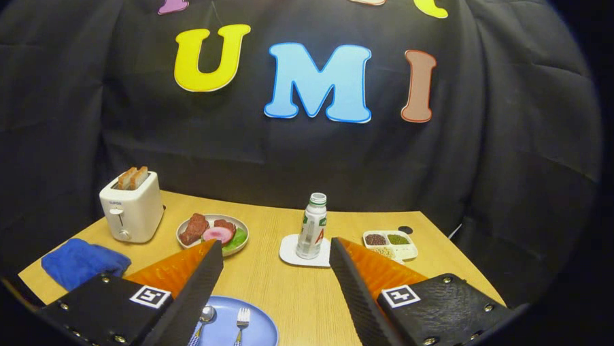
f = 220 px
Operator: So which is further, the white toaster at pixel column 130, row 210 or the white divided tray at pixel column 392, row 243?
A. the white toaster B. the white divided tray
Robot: B. the white divided tray
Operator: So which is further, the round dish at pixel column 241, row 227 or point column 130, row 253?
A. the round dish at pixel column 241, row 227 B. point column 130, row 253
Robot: A. the round dish at pixel column 241, row 227
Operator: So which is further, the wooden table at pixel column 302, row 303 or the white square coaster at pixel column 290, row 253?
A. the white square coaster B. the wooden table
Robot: A. the white square coaster
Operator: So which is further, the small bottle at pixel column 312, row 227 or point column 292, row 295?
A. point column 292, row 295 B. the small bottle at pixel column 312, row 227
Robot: B. the small bottle at pixel column 312, row 227
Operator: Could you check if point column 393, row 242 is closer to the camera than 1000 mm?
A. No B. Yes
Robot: B. Yes
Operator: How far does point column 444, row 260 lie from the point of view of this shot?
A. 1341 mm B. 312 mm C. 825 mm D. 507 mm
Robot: D. 507 mm
